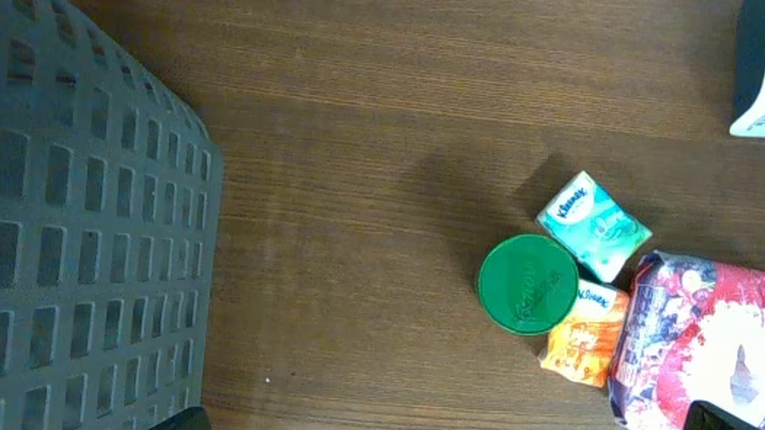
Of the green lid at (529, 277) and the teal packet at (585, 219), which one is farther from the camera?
The teal packet is further away.

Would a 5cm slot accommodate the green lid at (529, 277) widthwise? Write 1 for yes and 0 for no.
0

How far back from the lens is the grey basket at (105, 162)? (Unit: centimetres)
Maybe 25.0cm.

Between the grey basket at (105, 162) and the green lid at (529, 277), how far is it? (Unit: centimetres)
25.1cm

